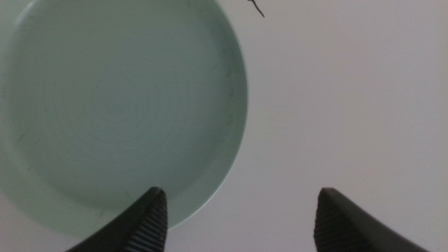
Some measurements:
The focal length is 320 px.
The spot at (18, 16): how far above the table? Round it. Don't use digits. Two centimetres.
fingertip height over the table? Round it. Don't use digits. Eleven centimetres.
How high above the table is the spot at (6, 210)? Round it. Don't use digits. Zero centimetres.
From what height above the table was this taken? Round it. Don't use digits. Twenty-two centimetres.
